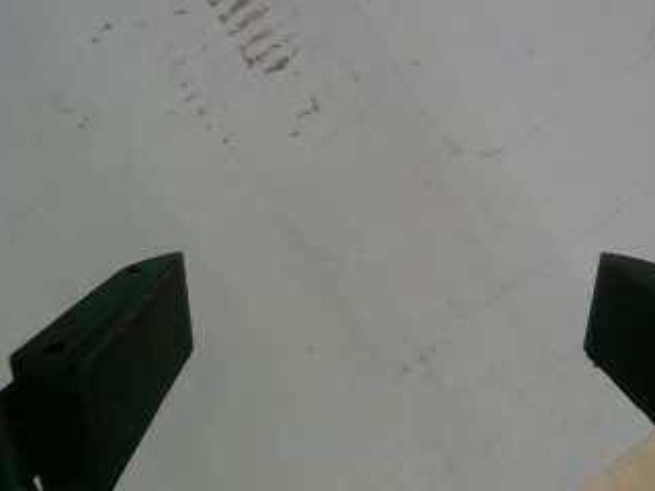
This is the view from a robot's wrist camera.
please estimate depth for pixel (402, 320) Approx. 26.3 centimeters.
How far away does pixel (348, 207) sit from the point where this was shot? Approx. 26.7 centimeters.
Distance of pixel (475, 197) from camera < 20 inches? Yes.
